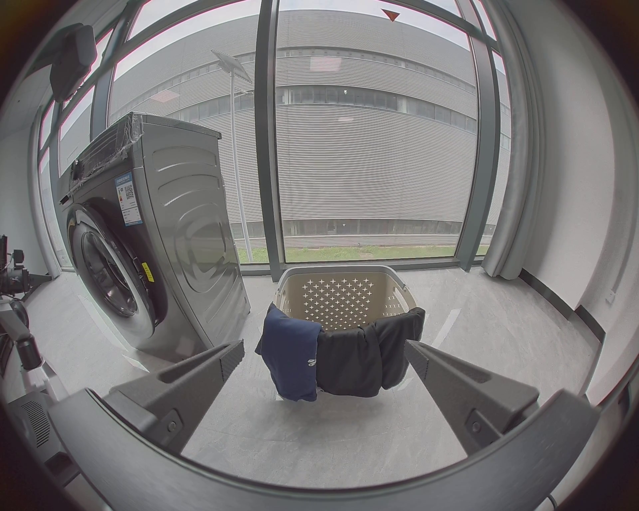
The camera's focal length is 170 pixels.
the spot at (326,215) z-depth - 1090 millimeters
the spot at (375,385) z-depth - 406 millimeters
the spot at (253,125) z-depth - 779 millimeters
the spot at (352,152) z-depth - 918 millimeters
the spot at (230,220) z-depth - 1045 millimeters
